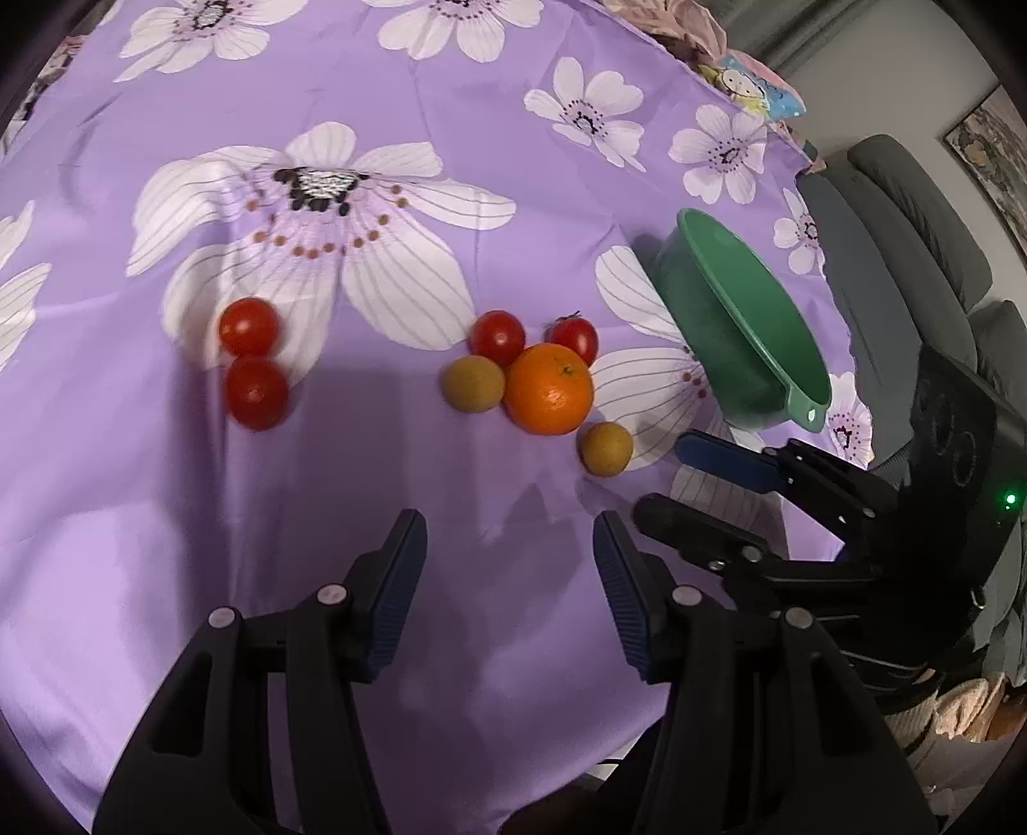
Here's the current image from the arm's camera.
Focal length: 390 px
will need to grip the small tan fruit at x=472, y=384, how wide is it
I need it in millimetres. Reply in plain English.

The real width of the small tan fruit at x=472, y=384 is roughly 27 millimeters.

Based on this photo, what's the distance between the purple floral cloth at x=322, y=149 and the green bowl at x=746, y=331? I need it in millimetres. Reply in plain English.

From the purple floral cloth at x=322, y=149 to the green bowl at x=746, y=331 it is 306 millimeters.

